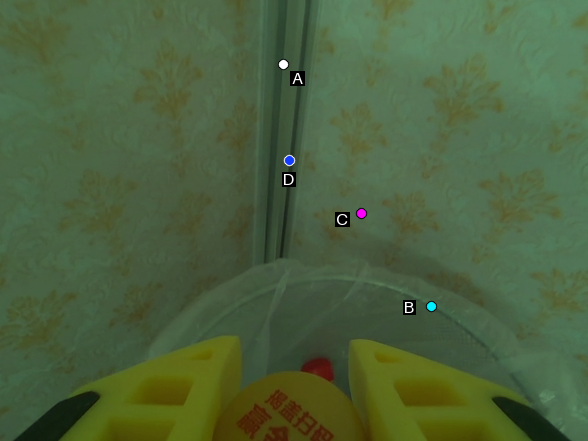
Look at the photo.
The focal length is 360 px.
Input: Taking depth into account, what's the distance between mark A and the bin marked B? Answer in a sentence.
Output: The distance separating mark A and the bin marked B is roughly 23.4 centimeters.
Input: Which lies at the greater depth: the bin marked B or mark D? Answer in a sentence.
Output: In this photo, of the bin marked B and mark D, the more distant one is mark D.
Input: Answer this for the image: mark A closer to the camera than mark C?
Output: Yes.
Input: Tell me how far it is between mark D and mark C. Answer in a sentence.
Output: A straight line from mark D to mark C would be 9.6 centimeters long.
